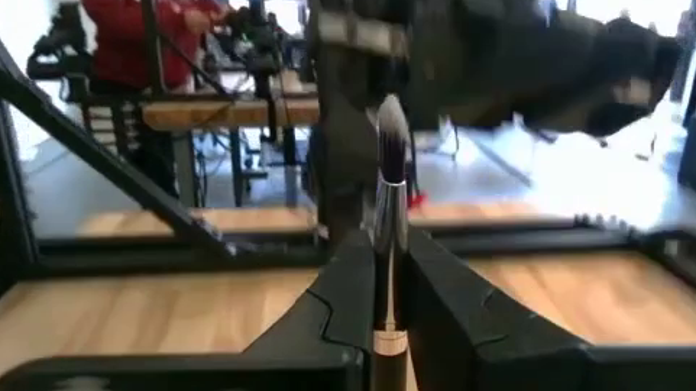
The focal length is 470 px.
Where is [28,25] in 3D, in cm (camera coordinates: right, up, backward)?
(-232.1, 123.3, -333.6)

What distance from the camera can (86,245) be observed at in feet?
1.82

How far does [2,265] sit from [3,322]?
75mm

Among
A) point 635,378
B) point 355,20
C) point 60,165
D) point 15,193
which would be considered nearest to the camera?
point 635,378

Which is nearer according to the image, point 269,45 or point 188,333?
point 188,333

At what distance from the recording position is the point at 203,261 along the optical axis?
530 mm

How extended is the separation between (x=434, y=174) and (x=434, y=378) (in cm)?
332.6

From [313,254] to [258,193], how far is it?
226.0 centimetres

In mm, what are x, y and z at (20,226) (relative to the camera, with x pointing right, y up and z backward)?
(-345, -33, -496)

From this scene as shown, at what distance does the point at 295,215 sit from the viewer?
669mm

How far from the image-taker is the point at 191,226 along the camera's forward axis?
0.51 m

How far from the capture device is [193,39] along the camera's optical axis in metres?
1.75

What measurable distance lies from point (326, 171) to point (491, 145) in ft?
12.18

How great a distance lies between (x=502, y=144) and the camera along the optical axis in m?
3.96

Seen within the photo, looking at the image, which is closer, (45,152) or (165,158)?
(165,158)

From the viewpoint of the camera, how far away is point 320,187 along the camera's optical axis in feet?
1.68

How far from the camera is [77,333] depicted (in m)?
0.44

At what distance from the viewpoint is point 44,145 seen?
3.84 metres

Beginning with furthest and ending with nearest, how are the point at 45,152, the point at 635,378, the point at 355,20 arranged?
the point at 45,152
the point at 355,20
the point at 635,378

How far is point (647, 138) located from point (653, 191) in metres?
0.86

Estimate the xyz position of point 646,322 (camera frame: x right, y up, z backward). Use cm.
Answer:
(28.4, -12.0, -44.9)

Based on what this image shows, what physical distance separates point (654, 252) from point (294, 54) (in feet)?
4.43
